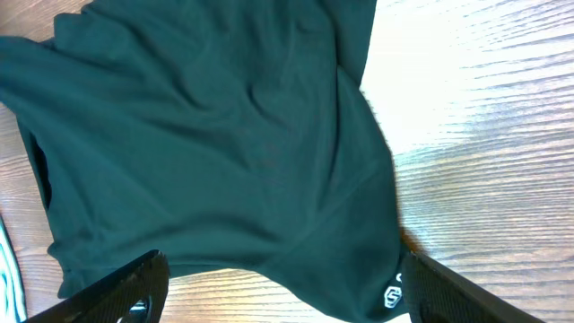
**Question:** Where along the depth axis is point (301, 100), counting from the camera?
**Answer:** Roughly 11.0 inches.

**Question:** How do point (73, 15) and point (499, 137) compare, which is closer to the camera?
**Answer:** Point (499, 137), it seems.

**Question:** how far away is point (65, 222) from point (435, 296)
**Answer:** Around 21.1 inches, point to point.

